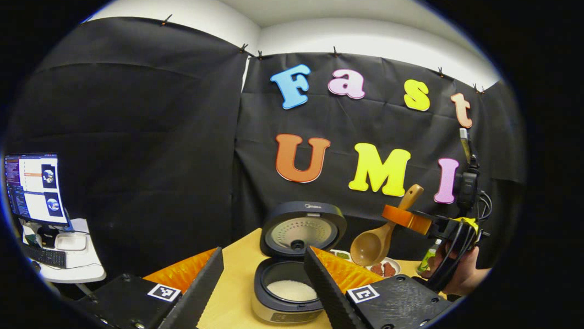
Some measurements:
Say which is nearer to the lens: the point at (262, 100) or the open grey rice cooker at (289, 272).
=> open grey rice cooker at (289, 272)
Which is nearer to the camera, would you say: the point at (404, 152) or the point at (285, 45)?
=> point at (404, 152)
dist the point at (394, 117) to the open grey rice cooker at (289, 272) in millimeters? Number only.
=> 992
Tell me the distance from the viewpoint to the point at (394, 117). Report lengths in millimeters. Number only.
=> 848
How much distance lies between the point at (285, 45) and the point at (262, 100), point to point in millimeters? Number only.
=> 614
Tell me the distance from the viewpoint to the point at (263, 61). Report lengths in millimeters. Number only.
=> 1099
